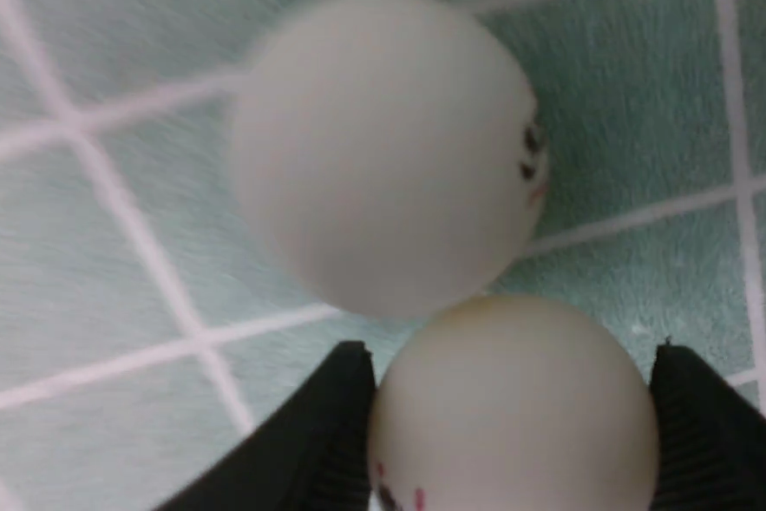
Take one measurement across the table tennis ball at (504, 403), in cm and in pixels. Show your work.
Actual size ~ 3.6 cm
Edges: (374, 403), (651, 403)
Size in pixels = 651 - 374 = 277 px
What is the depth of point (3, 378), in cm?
13.3
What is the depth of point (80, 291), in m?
0.127
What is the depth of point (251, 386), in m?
0.139
